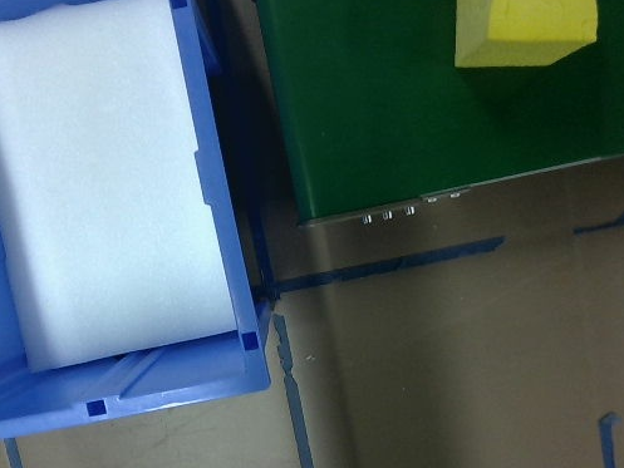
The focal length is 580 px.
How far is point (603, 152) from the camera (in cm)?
36.6
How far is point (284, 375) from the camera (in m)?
0.47
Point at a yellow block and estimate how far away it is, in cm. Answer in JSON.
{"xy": [501, 30], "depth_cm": 32.5}
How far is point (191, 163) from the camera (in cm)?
41.9
